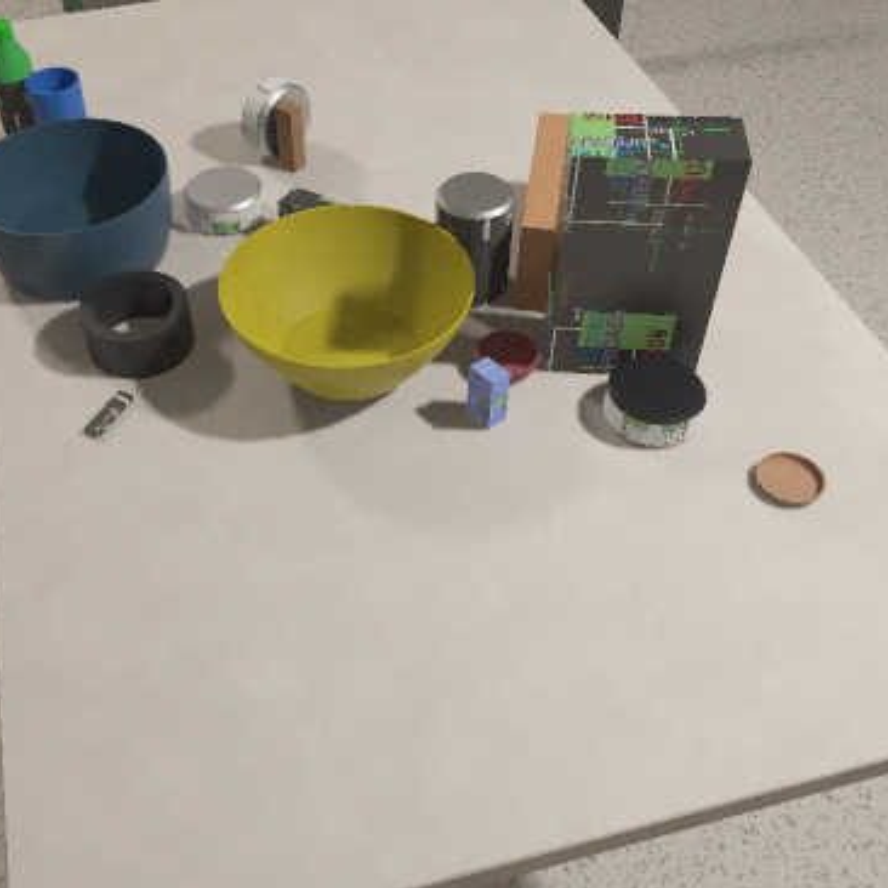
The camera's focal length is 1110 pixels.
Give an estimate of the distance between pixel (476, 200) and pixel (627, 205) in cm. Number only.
17.8
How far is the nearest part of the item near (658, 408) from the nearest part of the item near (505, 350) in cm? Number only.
6.7
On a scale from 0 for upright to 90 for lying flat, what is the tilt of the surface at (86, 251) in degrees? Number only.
3
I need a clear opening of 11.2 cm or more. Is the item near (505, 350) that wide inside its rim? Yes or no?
No
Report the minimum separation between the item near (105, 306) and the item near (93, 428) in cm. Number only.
2.1
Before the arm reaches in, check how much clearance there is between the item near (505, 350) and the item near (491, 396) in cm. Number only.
2.2
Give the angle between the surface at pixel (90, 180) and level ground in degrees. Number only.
76
